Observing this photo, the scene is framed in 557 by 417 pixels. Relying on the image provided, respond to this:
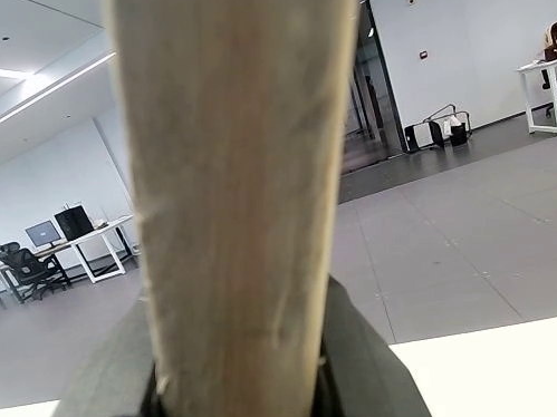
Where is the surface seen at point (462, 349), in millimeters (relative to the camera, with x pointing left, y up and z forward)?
(-202, -156, 378)

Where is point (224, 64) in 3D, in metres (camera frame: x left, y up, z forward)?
(0.007, 0.019, 0.047)

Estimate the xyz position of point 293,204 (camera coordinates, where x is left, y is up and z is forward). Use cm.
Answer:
(-0.2, 0.0, 5.0)

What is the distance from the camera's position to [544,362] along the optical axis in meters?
0.33

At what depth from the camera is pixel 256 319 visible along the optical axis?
5.0 cm

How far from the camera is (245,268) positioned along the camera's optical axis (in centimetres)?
4.9

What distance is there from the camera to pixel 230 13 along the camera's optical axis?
4.5 cm

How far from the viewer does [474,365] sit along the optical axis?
353 millimetres

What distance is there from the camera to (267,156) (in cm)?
5.0

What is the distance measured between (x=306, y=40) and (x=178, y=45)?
0.055 ft

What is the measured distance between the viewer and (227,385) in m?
0.05

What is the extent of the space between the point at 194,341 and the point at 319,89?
0.04 metres

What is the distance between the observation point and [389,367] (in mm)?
61

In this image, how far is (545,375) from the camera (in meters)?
0.32

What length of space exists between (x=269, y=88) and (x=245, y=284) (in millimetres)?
28
